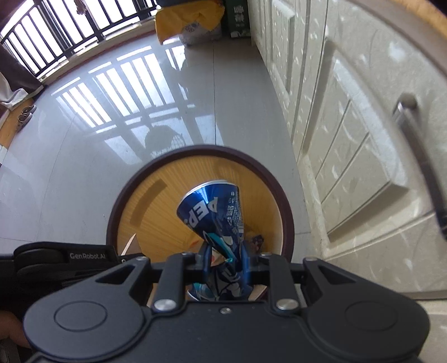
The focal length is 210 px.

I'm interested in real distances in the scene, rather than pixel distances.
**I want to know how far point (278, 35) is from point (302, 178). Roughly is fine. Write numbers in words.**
thirty-five centimetres

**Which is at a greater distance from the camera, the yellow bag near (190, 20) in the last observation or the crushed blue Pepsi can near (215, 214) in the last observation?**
the yellow bag

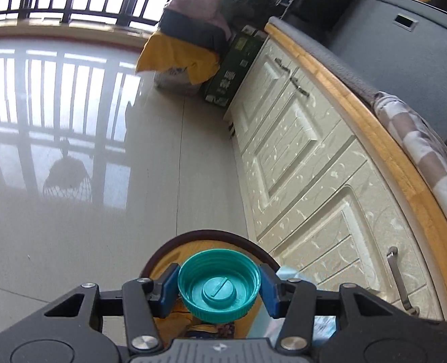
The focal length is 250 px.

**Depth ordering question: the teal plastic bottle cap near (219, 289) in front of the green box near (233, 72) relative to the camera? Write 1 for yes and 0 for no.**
1

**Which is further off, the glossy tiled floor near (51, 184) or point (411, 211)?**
the glossy tiled floor near (51, 184)

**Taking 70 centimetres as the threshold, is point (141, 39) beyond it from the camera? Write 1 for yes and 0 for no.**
1

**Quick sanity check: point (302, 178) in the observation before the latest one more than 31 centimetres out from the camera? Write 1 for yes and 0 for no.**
1

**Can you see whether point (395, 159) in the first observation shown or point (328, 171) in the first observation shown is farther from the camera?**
point (328, 171) in the first observation shown

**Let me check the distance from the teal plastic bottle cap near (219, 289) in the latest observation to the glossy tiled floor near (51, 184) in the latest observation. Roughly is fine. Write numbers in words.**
sixty-six centimetres

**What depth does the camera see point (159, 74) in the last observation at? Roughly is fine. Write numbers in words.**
one hundred eight centimetres

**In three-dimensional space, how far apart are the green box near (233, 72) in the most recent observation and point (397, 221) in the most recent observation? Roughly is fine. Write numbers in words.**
one hundred one centimetres

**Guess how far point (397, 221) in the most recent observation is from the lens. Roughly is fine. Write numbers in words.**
thirty centimetres

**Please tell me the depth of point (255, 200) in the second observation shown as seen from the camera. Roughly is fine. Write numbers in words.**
seventy-one centimetres

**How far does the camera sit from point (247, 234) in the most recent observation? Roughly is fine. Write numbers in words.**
seventy-five centimetres

